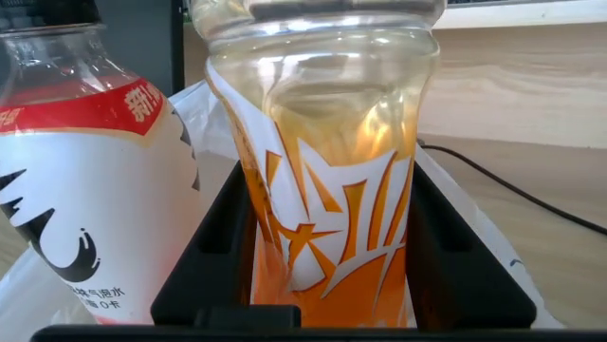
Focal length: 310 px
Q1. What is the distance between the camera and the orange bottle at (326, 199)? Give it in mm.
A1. roughly 80 millimetres

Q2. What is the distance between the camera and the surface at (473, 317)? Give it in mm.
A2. roughly 63 millimetres

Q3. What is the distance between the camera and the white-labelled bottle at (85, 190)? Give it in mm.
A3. roughly 88 millimetres

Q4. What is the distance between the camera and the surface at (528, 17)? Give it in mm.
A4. roughly 275 millimetres

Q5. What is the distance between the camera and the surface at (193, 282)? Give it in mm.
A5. roughly 70 millimetres

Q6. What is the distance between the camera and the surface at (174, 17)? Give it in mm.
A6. roughly 279 millimetres

